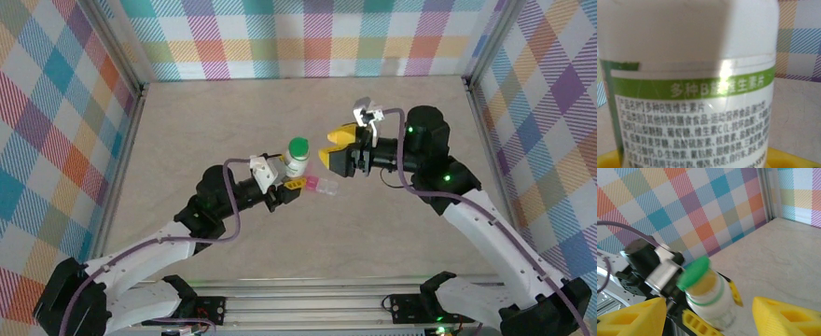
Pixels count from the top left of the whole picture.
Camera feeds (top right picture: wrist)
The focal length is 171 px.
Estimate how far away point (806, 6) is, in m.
0.537
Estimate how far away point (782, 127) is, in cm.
42.5
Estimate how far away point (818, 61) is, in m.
0.594
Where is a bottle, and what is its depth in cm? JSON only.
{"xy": [688, 68], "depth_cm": 4.3}
